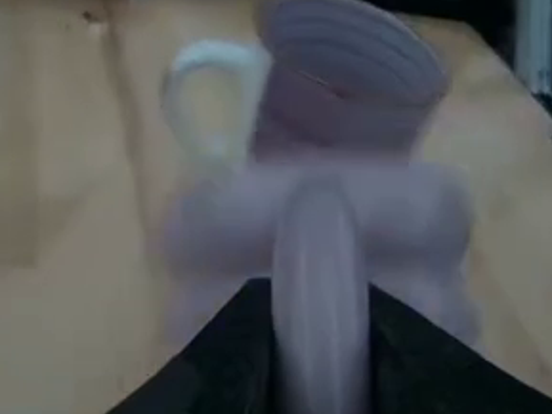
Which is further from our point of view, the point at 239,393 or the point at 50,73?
the point at 50,73

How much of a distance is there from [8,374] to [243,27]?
30.9cm

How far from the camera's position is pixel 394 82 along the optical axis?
0.899 feet

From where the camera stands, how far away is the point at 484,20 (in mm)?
553

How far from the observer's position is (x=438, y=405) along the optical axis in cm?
6.5

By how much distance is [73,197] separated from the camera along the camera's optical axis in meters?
0.294

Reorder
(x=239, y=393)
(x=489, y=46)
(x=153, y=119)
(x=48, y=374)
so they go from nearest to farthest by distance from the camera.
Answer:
(x=239, y=393) < (x=48, y=374) < (x=153, y=119) < (x=489, y=46)

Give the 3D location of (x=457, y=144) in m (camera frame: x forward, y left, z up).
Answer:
(0.425, -0.123, 0.043)

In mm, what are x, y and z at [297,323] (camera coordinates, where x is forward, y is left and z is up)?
(85, -3, -16)

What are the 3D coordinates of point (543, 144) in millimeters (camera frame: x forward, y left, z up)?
(457, -196, 46)

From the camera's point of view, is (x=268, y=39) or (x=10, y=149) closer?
(x=268, y=39)

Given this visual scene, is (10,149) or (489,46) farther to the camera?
(489,46)

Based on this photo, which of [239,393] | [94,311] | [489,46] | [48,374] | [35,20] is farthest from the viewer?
[489,46]

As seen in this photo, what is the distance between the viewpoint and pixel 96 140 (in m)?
0.326

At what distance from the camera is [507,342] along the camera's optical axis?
1.013 feet

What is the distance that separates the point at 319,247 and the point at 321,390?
22mm

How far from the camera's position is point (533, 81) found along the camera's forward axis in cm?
50.7

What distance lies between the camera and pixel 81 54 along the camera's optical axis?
0.375m

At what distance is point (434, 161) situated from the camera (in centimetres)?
40.2

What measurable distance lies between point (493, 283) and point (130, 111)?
0.729 feet

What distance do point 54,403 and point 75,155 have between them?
136 millimetres

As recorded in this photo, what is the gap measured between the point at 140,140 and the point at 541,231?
0.806ft

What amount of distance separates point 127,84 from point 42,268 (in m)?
0.144
